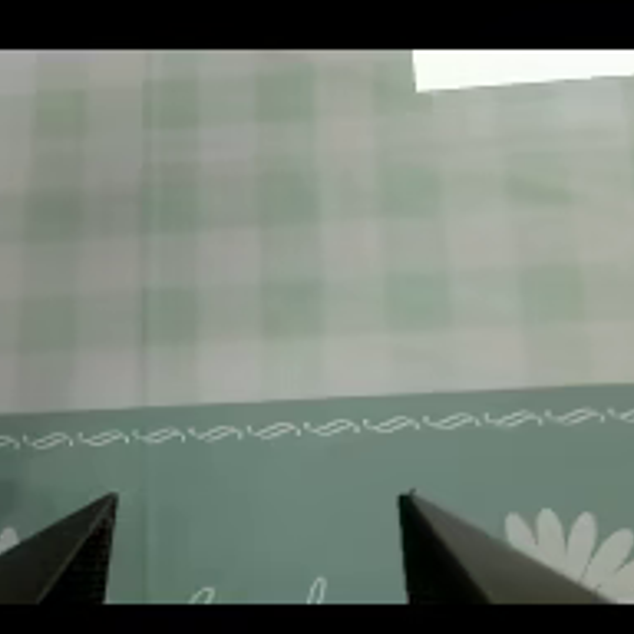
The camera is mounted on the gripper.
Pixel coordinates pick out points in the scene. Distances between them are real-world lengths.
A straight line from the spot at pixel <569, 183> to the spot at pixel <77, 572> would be 43.0 centimeters long.
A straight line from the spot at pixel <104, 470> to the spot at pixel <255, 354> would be 12.0 centimeters long.
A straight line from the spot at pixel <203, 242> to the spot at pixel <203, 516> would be 18.0 centimeters long.
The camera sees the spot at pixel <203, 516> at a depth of 44.5 centimeters.
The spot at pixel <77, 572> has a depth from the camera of 15.4 centimeters.
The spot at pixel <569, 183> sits 50.3 centimeters from the camera.
